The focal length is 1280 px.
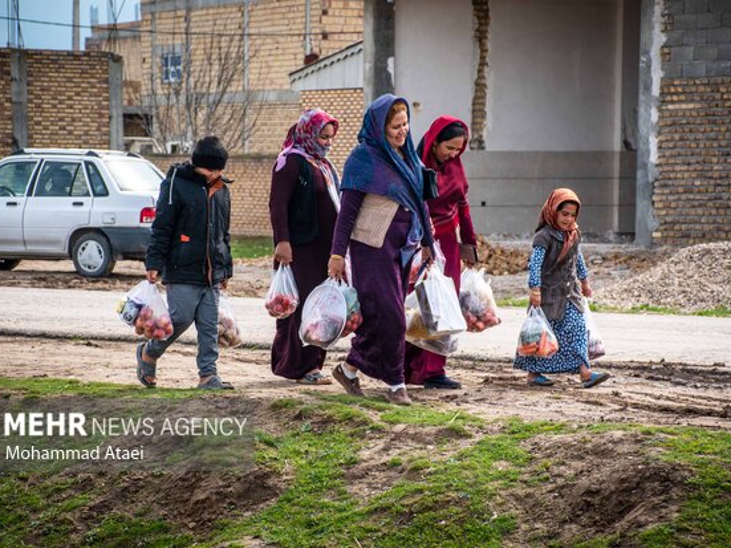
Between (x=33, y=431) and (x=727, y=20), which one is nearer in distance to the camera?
(x=33, y=431)

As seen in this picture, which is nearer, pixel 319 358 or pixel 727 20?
pixel 319 358

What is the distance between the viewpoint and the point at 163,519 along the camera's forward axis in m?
6.84

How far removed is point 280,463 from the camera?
694 cm

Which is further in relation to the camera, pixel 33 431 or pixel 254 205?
pixel 254 205

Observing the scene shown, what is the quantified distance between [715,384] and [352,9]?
3220cm

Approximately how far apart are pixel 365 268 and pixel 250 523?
6.99 feet

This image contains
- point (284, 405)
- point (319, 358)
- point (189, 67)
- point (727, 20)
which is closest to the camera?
point (284, 405)

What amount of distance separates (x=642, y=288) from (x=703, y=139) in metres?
5.05

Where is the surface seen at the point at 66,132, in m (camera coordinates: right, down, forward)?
(-6.81, -3.24, 29.17)

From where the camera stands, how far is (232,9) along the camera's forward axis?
4205cm

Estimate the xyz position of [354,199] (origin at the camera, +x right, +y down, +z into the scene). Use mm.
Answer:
(-67, -470, 8086)

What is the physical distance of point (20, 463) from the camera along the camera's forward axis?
25.3 ft

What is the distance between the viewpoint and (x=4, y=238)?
1901 centimetres

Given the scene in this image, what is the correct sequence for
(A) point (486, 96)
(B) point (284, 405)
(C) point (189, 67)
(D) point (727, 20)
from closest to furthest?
(B) point (284, 405)
(D) point (727, 20)
(A) point (486, 96)
(C) point (189, 67)

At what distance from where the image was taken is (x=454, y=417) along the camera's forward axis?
7.30m

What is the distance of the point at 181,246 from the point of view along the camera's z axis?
8334 mm

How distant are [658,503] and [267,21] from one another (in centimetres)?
3711

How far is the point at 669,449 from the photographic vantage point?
6087mm

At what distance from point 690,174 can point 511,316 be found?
25.0 ft

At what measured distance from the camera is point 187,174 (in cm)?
846

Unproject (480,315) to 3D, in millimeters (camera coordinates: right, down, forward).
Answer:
(806, 287, 8918)

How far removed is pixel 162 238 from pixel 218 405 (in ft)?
4.33
